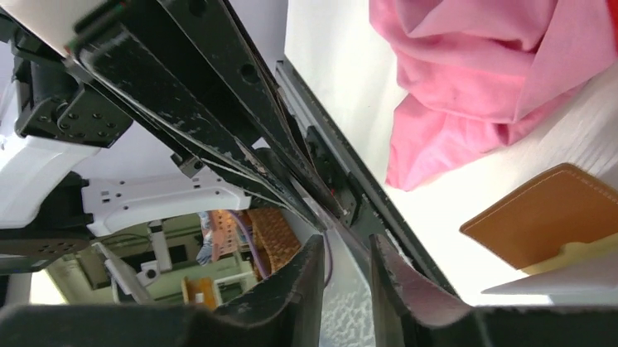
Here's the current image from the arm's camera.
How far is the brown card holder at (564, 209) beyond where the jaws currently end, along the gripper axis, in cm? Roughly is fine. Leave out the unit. 5
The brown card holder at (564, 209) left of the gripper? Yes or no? No.
